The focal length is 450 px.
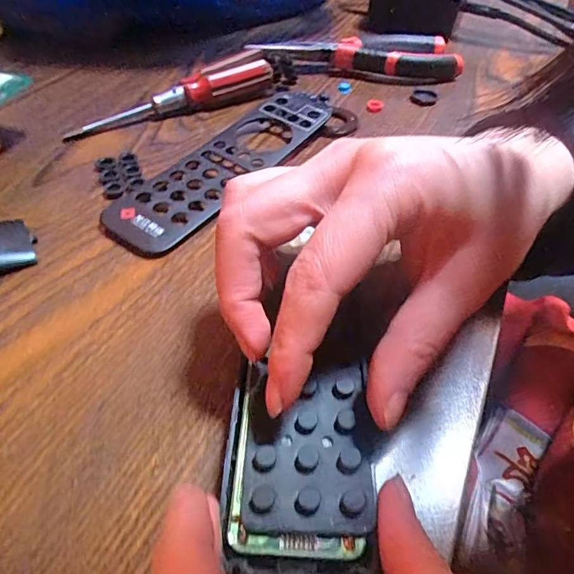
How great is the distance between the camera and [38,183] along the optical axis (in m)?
0.242

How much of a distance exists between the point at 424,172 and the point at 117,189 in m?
0.172

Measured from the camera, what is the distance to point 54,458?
15.0 cm

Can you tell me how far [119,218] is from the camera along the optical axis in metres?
0.219

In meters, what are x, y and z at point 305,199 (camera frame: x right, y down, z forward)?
(0.006, -0.027, 0.139)

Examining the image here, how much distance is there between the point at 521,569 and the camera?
244 millimetres

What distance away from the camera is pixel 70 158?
257mm

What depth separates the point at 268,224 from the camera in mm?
138

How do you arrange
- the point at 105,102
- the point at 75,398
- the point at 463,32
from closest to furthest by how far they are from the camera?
the point at 75,398 → the point at 105,102 → the point at 463,32

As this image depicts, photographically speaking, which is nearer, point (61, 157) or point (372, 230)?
point (372, 230)

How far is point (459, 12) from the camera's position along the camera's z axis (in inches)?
14.73

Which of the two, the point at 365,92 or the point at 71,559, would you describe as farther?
the point at 365,92

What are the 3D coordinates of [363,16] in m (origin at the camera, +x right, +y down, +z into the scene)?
(0.070, -0.249, 0.416)

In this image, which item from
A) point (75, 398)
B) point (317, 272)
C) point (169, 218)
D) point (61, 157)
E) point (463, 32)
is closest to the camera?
point (317, 272)

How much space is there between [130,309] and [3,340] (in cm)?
4.9

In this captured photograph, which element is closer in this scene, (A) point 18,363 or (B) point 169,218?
(A) point 18,363

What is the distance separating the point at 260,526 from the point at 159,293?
0.109 metres

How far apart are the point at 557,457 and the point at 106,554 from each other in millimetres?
255

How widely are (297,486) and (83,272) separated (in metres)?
0.135

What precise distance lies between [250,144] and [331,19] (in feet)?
0.701

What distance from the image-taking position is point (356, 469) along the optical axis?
0.135 m

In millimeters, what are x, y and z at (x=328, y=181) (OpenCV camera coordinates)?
(13, -32, 139)

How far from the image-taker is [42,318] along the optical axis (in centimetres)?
18.6
